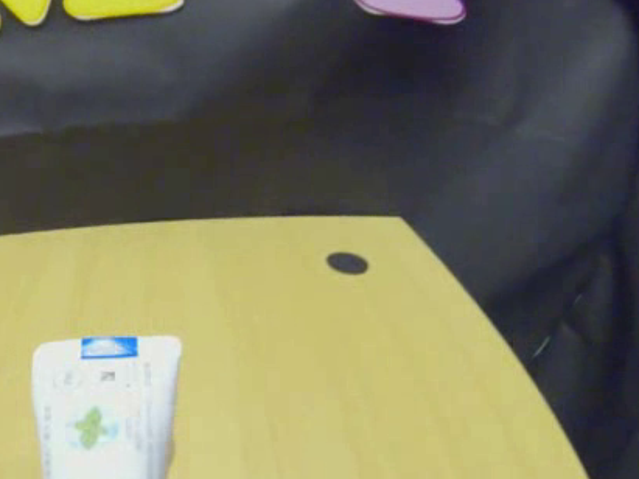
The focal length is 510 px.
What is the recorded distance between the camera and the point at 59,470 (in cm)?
9.2

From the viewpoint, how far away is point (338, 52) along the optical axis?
0.645 m

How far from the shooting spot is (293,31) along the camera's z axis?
2.031 feet

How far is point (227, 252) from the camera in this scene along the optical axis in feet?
2.069

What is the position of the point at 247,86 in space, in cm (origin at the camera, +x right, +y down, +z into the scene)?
(-7.5, -23.3, 64.2)

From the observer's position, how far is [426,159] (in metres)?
0.741

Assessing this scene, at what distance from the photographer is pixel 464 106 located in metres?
0.711

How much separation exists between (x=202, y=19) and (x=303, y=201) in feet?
1.052

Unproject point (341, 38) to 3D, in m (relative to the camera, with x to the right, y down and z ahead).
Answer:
(0.058, -0.310, 0.635)

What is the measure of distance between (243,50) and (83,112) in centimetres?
23.3

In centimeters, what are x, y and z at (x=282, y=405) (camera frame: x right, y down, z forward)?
(-2.8, 15.8, 40.5)

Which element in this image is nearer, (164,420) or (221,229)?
(164,420)

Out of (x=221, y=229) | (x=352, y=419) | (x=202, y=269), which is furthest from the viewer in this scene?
(x=221, y=229)

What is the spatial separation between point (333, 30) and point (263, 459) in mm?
587

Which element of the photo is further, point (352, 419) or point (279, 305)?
point (279, 305)

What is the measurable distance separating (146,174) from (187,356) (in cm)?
33.7

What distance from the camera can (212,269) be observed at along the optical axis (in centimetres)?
58.9

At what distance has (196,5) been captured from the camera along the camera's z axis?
0.583 m

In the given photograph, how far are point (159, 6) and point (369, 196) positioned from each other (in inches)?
16.24

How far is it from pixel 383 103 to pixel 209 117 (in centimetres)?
24.3

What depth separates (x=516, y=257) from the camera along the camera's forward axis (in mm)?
842

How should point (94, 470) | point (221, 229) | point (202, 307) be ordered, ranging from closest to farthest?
1. point (94, 470)
2. point (202, 307)
3. point (221, 229)
